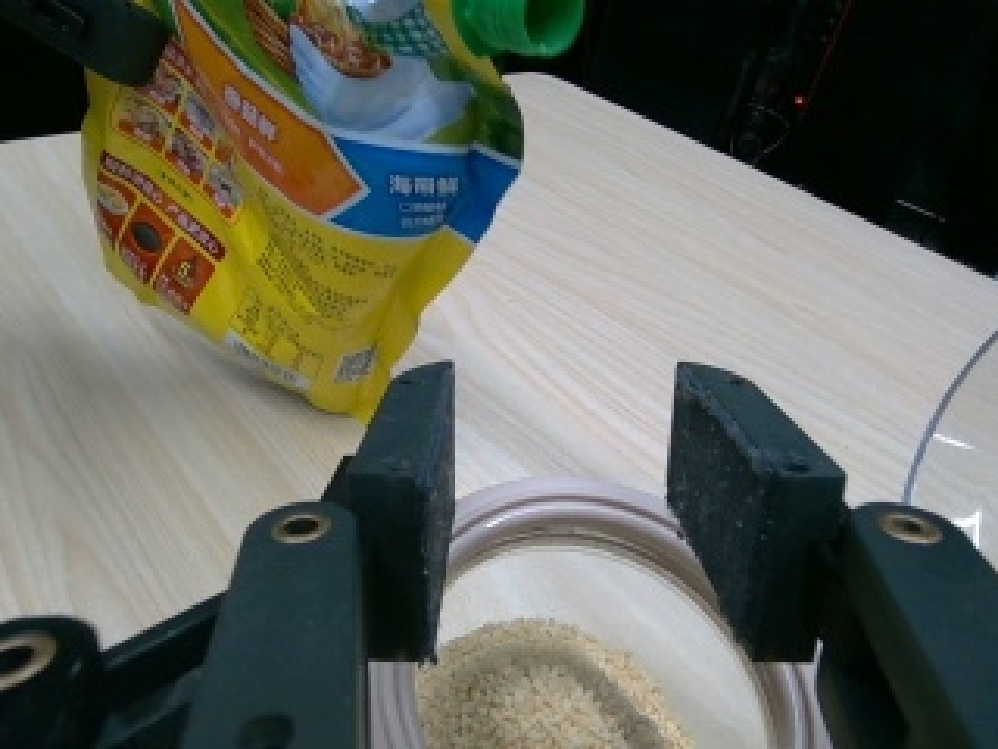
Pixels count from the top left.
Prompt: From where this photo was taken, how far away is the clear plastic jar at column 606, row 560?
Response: ~9 in

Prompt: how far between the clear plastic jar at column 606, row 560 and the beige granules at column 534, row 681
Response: ~4 in

